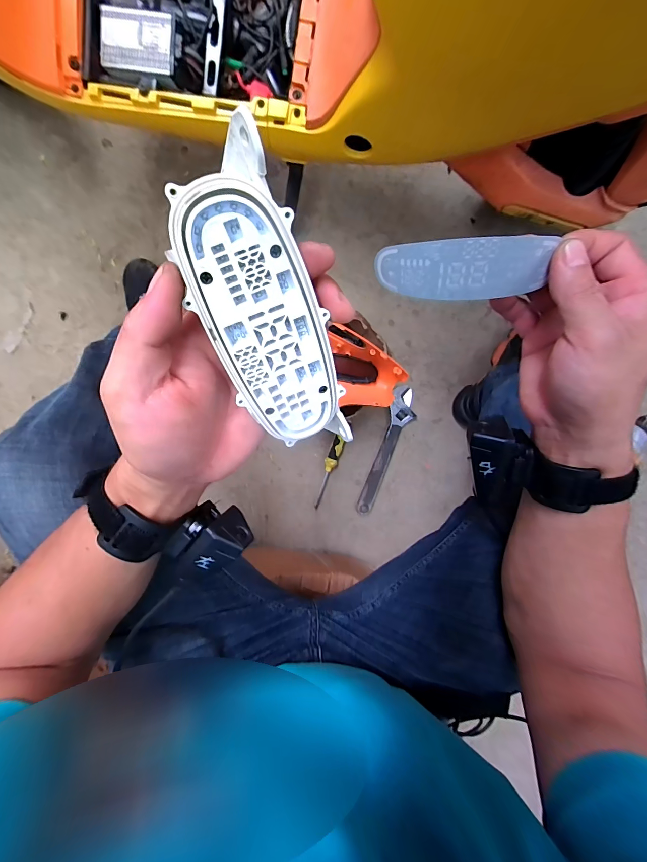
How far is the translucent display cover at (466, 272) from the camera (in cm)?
22.0
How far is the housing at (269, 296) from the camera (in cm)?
16.2
